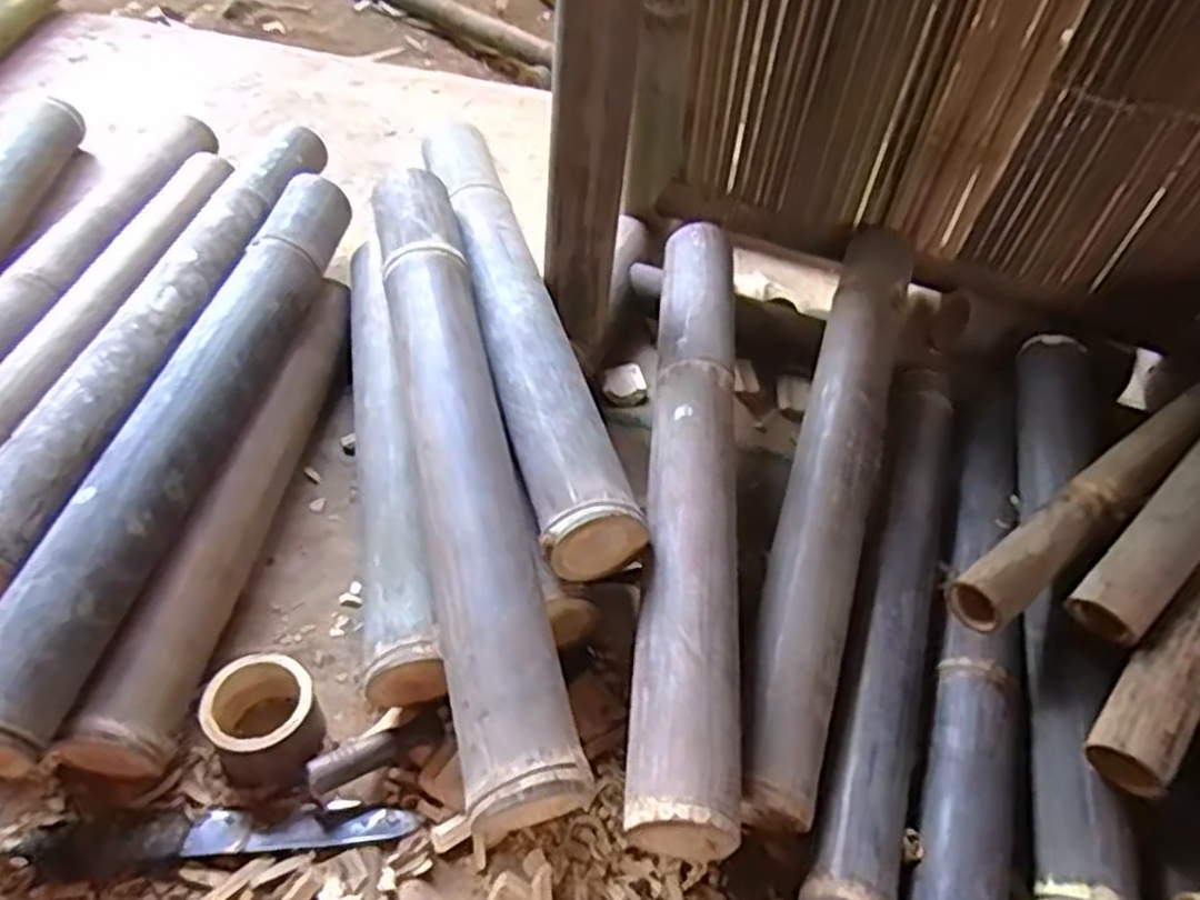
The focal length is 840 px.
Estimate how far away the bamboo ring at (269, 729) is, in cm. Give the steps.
Edge pixels: (261, 653), (261, 789)
True size: about 10.1 cm
Apparent size = 789 - 653 = 136 px
Depth = focal length * true size / apparent size = 840 * 10.1 / 136 = 62.4 cm
